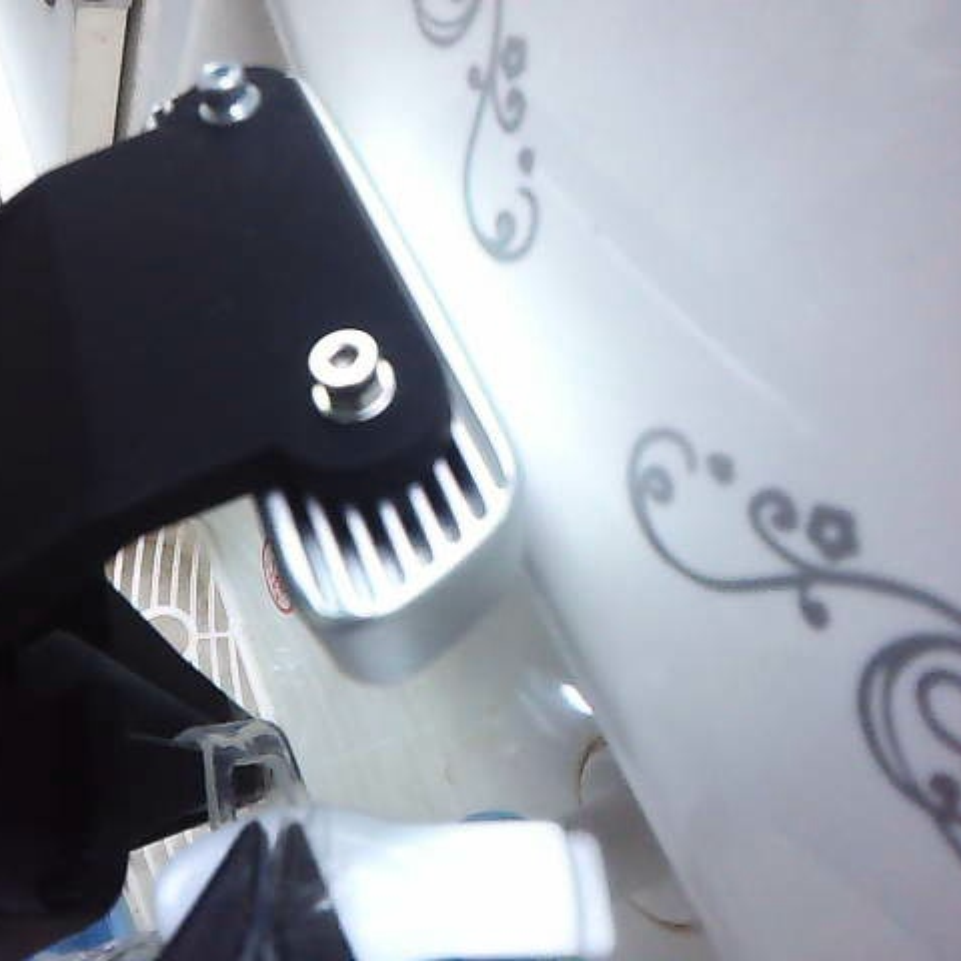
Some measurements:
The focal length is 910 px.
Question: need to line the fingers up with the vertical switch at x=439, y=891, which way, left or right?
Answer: Right.

